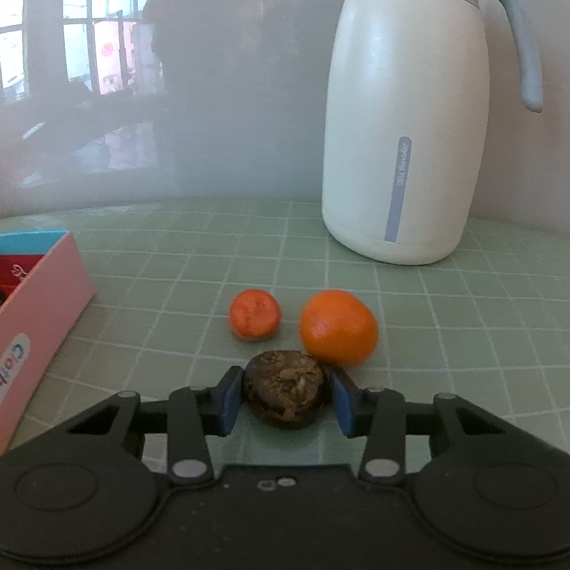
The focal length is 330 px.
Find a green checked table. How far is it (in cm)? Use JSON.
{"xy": [448, 316], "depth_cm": 20.2}
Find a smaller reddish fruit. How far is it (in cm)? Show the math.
Location: (255, 315)
Endpoints: (228, 320), (280, 309)
Size in the image = √((280 - 228)² + (320 - 309)²) = 53 px
Real size ≈ 3.1 cm
Distance from the camera = focal length · real size / size in the image = 330 · 3.1 / 53 = 19.3 cm
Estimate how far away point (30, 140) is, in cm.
32.7
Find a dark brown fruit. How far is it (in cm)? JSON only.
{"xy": [284, 390], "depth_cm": 12.1}
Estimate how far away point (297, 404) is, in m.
0.12
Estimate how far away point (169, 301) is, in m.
0.22
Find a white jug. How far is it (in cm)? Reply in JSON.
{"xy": [404, 132], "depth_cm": 17.8}
